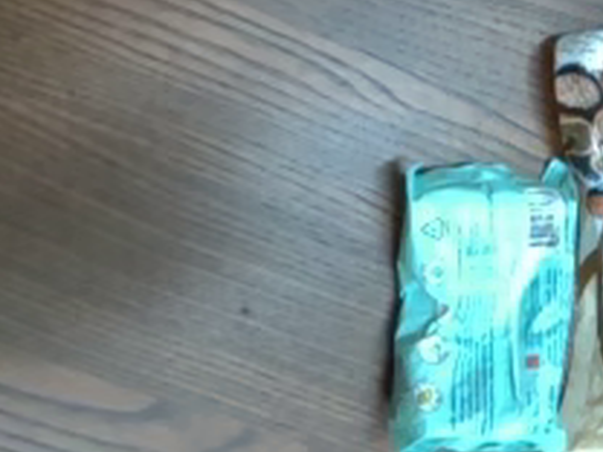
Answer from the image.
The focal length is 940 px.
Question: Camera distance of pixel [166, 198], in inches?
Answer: 15.1 inches

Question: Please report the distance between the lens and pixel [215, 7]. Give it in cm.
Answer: 37.6 centimetres

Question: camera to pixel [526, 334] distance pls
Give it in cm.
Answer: 38.2 centimetres

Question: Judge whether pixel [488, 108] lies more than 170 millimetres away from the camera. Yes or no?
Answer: yes

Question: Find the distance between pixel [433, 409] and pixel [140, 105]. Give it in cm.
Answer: 16.7 centimetres

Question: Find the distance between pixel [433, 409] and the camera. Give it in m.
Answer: 0.375 metres

